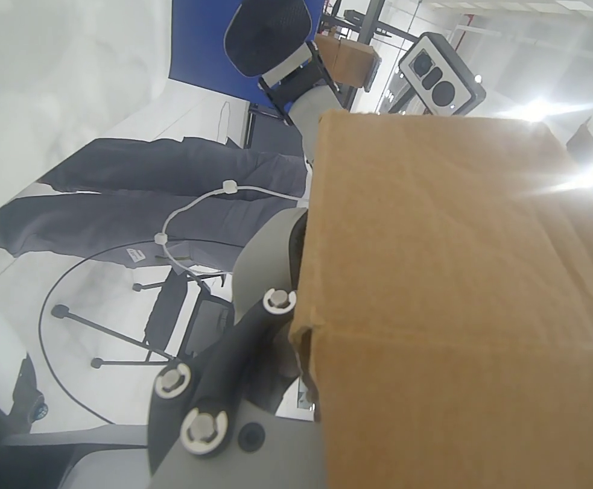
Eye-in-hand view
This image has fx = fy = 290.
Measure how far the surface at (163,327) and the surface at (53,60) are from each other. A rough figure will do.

1.56 m

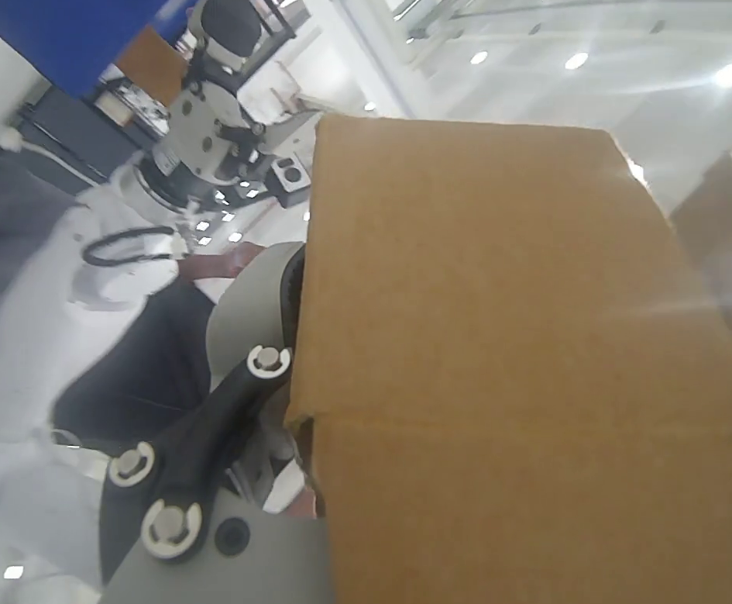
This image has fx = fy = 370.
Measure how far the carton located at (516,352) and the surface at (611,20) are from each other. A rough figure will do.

6.15 m

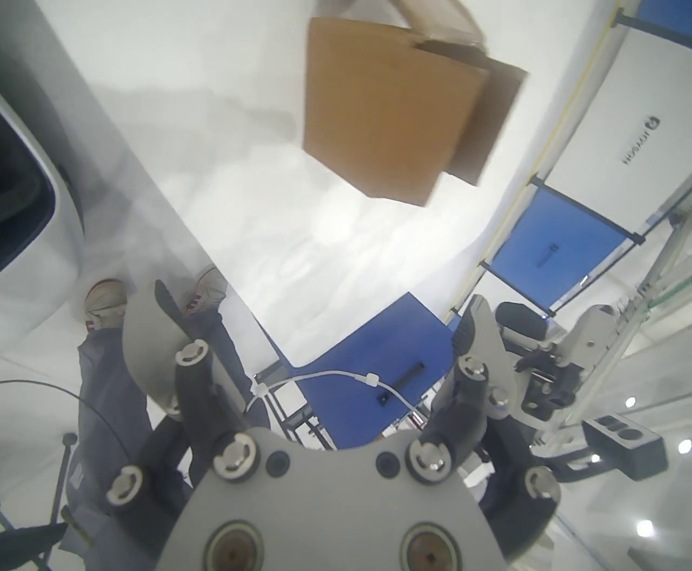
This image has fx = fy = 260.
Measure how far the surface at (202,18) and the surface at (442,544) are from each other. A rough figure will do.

0.22 m

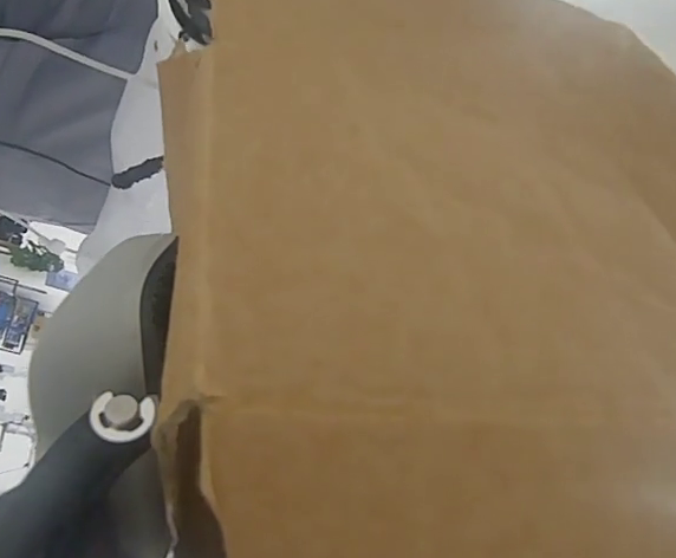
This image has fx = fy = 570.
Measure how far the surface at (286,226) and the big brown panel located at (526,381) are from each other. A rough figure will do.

0.03 m

